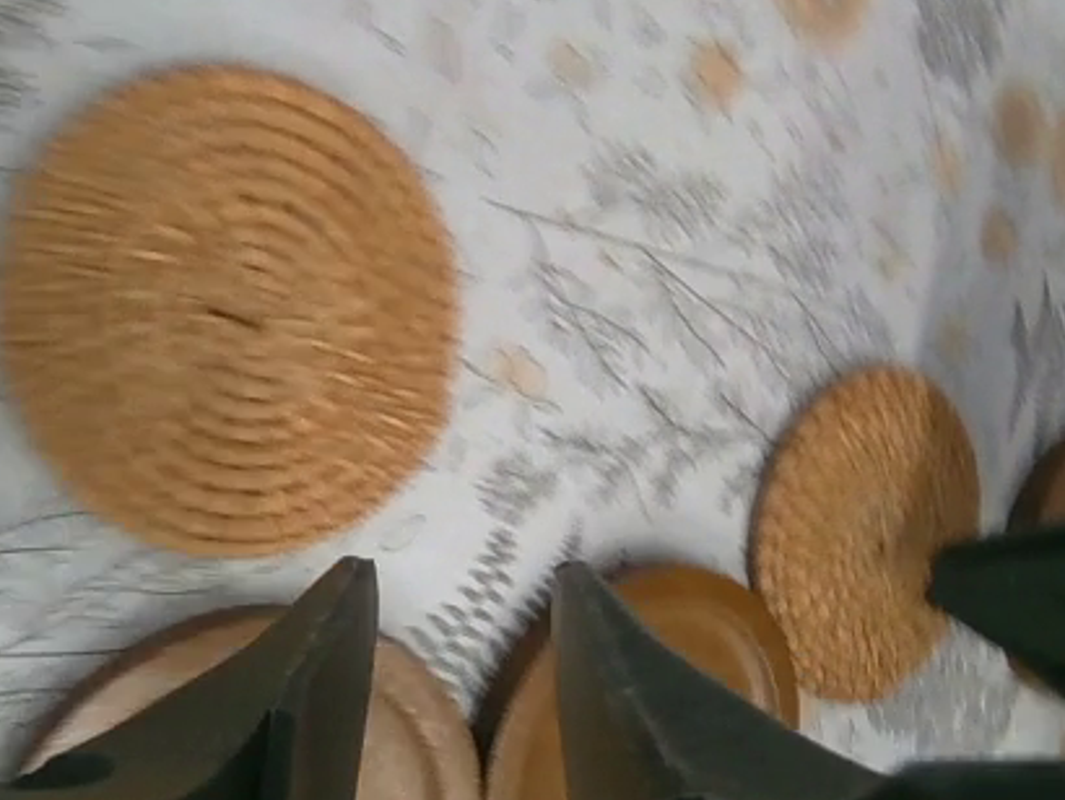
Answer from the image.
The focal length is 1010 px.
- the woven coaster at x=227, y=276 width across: 96 millimetres
